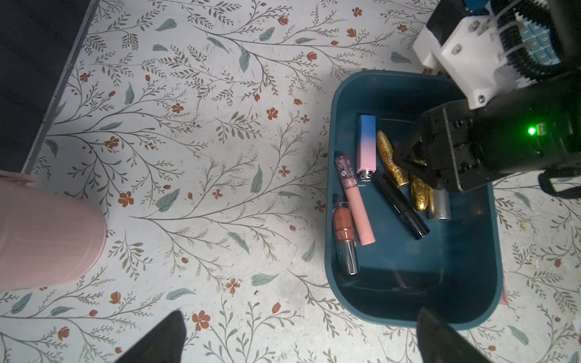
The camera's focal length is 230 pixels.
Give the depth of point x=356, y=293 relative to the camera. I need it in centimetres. 25.1 centimetres
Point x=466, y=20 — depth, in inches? 7.1 inches
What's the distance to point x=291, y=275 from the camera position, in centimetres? 26.8 centimetres
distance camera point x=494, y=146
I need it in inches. 6.5 inches
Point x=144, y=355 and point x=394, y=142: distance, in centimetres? 31.5 centimetres
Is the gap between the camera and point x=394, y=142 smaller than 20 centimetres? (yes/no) no
